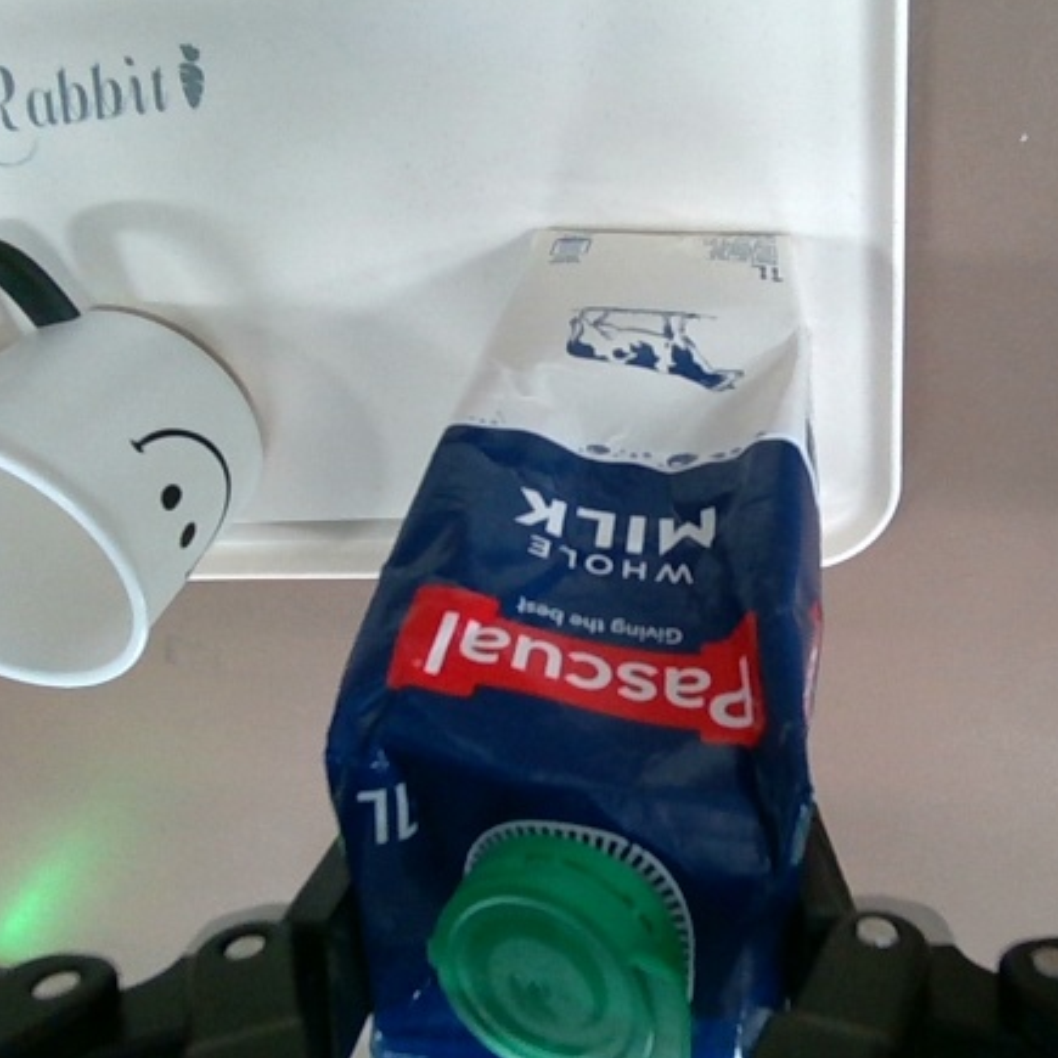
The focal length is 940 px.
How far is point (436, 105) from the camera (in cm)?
25.9
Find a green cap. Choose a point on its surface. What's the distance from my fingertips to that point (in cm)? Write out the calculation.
Where the fingertips would meet: at (586, 837), depth ≈ 16.4 cm
Green cap: at (558, 959), depth ≈ 11.2 cm
Forward = object depth - fingertip depth = 11.2 - 16.4 = -5.2 cm
Right of the fingertips ≈ 0.0 cm
Down from the fingertips ≈ -0.4 cm
Total distance = √(forward² + right² + down²) = √((-5.2)² + 0.0² + (-0.4)²) = 5.2 cm
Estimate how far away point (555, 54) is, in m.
0.247
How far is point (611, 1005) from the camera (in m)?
0.112
